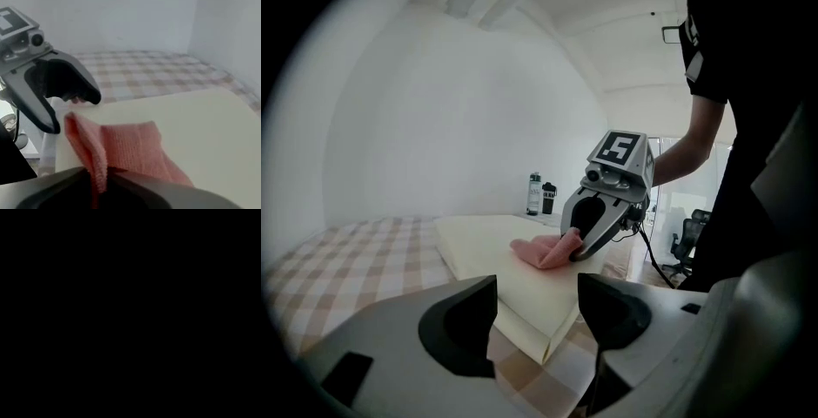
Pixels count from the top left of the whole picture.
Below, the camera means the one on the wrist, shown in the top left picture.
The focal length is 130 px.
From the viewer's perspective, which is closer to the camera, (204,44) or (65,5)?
(65,5)

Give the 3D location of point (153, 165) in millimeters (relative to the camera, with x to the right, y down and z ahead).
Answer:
(22, 56, 119)

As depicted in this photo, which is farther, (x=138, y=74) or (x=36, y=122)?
(x=138, y=74)

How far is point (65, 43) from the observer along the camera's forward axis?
519mm

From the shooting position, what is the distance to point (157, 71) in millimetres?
446

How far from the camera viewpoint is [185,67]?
51.2cm

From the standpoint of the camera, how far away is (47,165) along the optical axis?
0.149m

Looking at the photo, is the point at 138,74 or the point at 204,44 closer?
the point at 138,74

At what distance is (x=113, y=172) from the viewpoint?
0.313 ft

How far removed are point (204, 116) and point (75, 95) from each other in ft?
0.659

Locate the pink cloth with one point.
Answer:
[131, 142]

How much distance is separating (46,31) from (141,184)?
654mm

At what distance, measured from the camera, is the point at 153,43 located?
66.1 centimetres

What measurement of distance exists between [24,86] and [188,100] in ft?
0.789

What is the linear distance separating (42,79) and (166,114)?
19.0 cm

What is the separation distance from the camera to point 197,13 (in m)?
0.611

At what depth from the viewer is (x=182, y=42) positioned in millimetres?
711

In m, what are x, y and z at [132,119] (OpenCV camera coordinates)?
(0.003, 0.019, 0.172)
